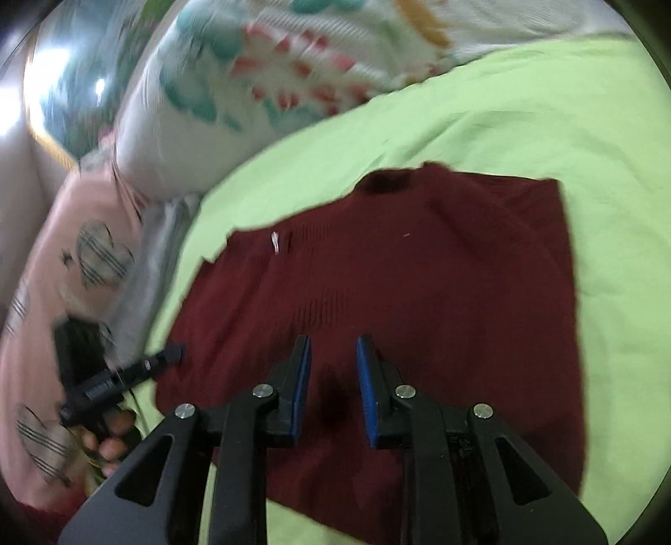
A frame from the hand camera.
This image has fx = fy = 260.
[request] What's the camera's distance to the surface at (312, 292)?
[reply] roughly 7.3 inches
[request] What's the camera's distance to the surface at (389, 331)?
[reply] roughly 5.3 inches
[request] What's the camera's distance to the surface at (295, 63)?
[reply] roughly 11.4 inches
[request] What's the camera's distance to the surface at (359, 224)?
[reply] roughly 7.9 inches
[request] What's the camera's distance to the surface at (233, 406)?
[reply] roughly 2.7 inches
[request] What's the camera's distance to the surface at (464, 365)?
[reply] roughly 4.1 inches
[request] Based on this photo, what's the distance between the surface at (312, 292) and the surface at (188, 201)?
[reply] roughly 21.9 inches
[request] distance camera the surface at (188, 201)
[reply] roughly 22.3 inches
